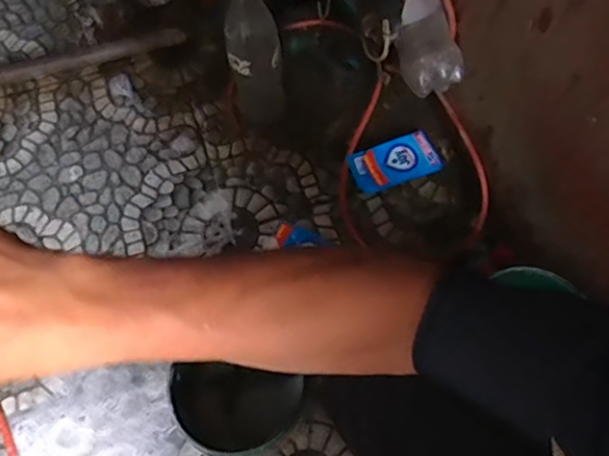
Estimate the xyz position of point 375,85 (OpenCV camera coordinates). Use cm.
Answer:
(13.4, -27.0, 106.2)

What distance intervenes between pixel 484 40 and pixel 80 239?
704mm

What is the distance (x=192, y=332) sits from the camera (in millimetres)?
310

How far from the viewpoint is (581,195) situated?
704 mm

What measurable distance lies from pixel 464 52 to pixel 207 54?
0.504 metres

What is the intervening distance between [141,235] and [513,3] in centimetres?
66.3

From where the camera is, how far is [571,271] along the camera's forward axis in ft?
2.333

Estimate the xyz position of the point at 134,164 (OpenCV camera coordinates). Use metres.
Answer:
(-0.297, -0.113, 1.020)

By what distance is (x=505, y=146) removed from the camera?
0.822m

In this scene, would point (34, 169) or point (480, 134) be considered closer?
point (480, 134)

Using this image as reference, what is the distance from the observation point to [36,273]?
286 mm

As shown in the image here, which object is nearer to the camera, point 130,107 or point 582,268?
point 582,268

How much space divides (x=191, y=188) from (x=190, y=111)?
160mm

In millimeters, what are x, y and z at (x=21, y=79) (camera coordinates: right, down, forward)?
(-521, -276, 1081)

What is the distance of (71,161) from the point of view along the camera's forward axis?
102.7cm

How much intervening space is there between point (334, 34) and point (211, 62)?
0.806 ft

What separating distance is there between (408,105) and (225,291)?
2.608 ft

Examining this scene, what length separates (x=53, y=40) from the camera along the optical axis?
1109 mm

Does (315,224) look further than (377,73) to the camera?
No

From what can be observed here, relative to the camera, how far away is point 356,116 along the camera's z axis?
1018 mm

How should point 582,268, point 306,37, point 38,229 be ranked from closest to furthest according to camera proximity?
1. point 582,268
2. point 38,229
3. point 306,37

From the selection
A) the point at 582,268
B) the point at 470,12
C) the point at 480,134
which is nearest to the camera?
the point at 582,268

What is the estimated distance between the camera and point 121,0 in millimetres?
1069
